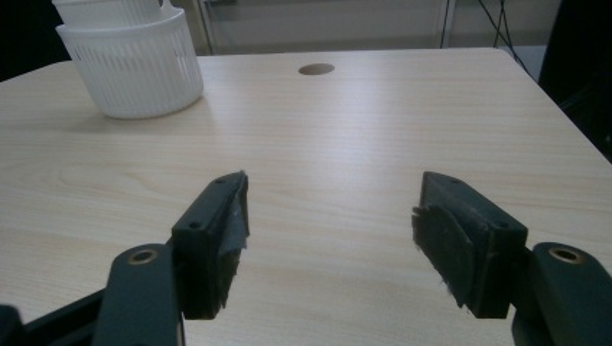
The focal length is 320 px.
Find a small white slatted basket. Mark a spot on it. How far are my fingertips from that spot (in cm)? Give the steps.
Where the fingertips would meet: at (330, 191), depth ≈ 11.2 cm
Small white slatted basket: at (133, 68), depth ≈ 31.1 cm
Ahead = object depth - fingertip depth = 31.1 - 11.2 = 19.9 cm
Right of the fingertips ≈ -18.0 cm
Down from the fingertips ≈ -11.1 cm
Distance = sqrt(ahead^2 + right^2 + down^2) = sqrt(19.9^2 + (-18.0)^2 + (-11.1)^2) = 29.0 cm
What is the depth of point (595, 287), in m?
0.06
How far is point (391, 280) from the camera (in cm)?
15.9
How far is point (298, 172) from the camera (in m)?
0.24
